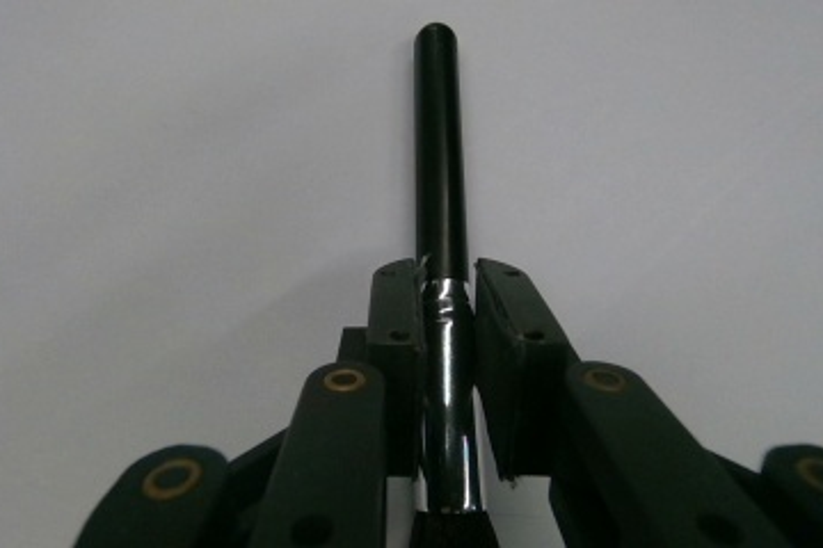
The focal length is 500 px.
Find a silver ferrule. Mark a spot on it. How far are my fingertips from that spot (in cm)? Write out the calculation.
Where the fingertips would meet: pixel (437, 306), depth ≈ 11.4 cm
Silver ferrule: pixel (451, 485), depth ≈ 8.0 cm
Ahead = object depth - fingertip depth = 8.0 - 11.4 = -3.4 cm
Right of the fingertips ≈ -0.1 cm
Down from the fingertips ≈ 2.7 cm
Total distance = √(ahead² + right² + down²) = √((-3.4)² + (-0.1)² + 2.7²) = 4.3 cm
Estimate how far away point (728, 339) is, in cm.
11.8
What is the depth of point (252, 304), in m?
0.115
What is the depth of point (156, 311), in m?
0.113
